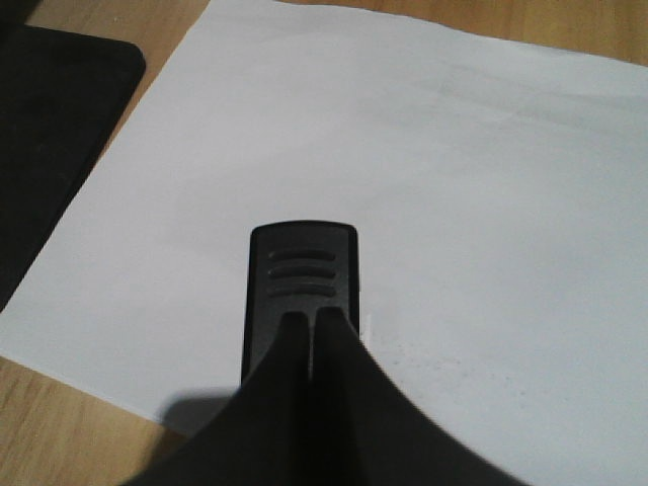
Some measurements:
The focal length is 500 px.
Please tell me the depth of the spot at pixel <113, 284> as seen from the camera. In meters, please. Roughly is fine.
0.22 meters
From the camera, how far is the spot at pixel <256, 19> (meters)? Roughly is fine.
0.28 meters
does the spot at pixel <369, 248> exceed 0.44 meters in distance from the camera
True or false?
false
Quick one: depth of the spot at pixel <438, 127> (meters)? Roughly is fine.
0.24 meters
Can you tell if the spot at pixel <129, 172> is more than 0.2 meters away from the camera? True or false?
true
How far does the camera sit from the spot at pixel <235, 185> (meters)? Roughly is fine.
0.24 meters
What's the distance from my viewpoint to the spot at pixel <77, 171> (meters)? Roughly is fine.
0.24 meters
Distance between the spot at pixel <369, 248> and the spot at pixel <256, 19> please
In meters, please. Roughly is fine.
0.15 meters
